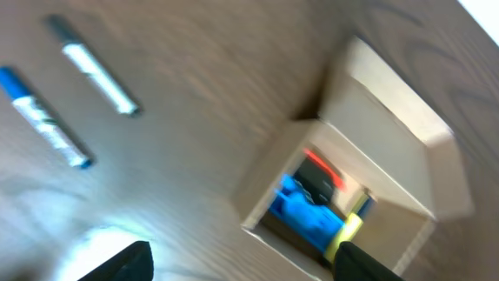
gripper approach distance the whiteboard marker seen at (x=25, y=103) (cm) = 23.9
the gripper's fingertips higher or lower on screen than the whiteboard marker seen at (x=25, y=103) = lower
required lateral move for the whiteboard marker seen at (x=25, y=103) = left
